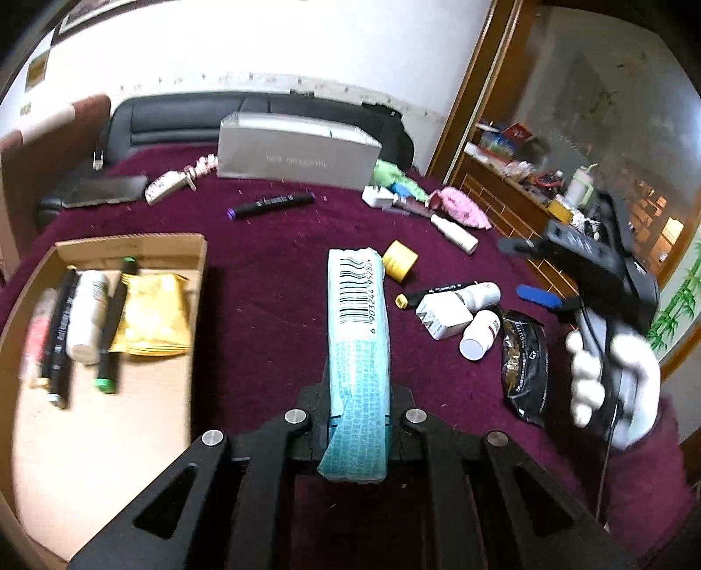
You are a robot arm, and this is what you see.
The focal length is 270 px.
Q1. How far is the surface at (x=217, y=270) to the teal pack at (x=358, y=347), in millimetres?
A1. About 227 millimetres

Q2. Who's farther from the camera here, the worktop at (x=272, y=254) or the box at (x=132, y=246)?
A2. The worktop

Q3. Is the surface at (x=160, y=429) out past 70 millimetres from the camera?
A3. Yes

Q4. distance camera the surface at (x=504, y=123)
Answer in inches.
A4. About 44.3 inches

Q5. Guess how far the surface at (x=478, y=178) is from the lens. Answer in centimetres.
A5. About 117.6 centimetres

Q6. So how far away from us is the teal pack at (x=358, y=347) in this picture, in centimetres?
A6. About 7.9 centimetres

